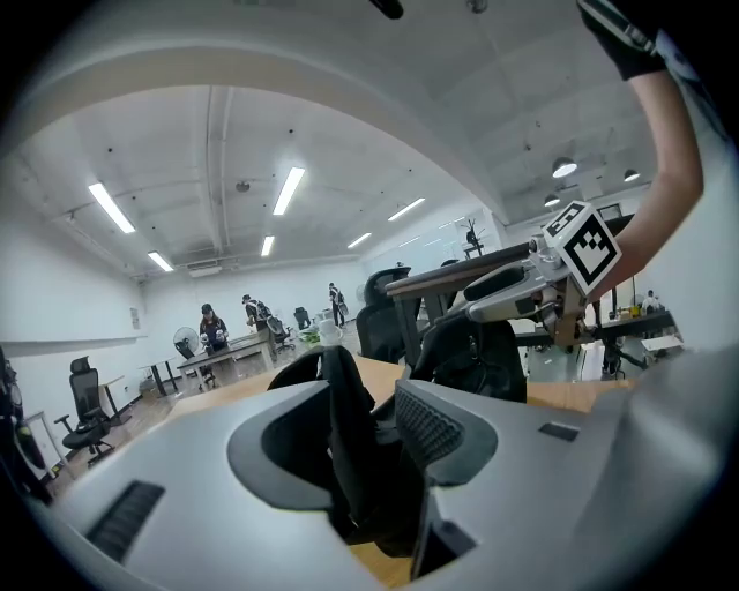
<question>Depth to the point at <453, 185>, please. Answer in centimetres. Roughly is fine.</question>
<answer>479 centimetres.</answer>
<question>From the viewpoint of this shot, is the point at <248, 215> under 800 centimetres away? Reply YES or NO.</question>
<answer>YES.</answer>
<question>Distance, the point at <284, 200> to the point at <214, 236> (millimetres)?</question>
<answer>2753 millimetres.</answer>
